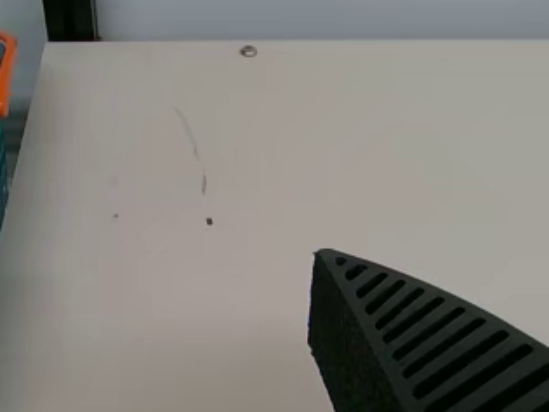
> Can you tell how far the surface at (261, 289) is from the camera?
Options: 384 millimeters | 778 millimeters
384 millimeters
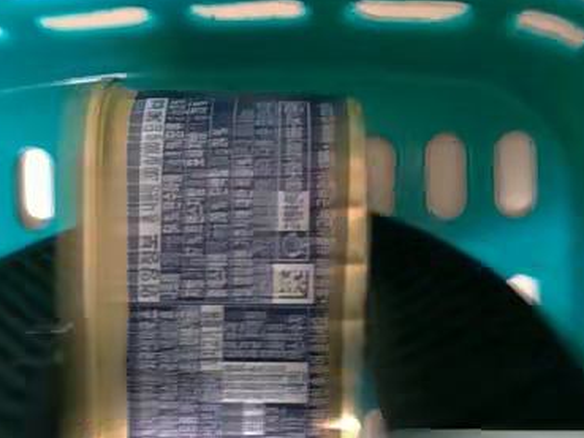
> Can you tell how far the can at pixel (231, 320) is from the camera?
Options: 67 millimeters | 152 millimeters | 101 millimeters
101 millimeters
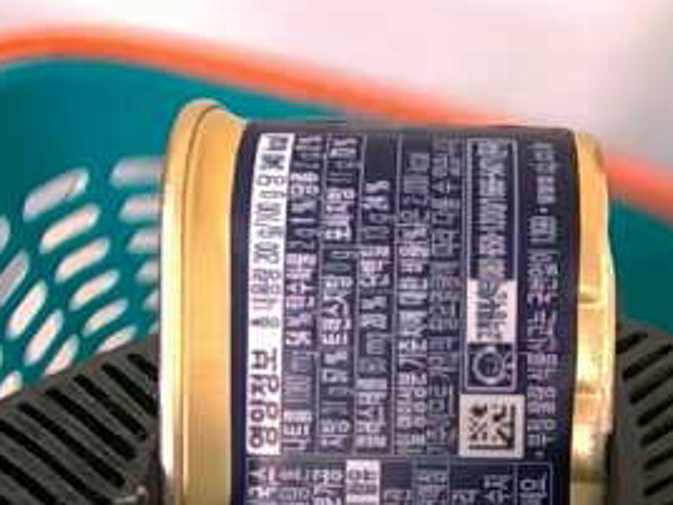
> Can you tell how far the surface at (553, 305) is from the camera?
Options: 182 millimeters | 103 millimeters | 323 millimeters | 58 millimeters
103 millimeters
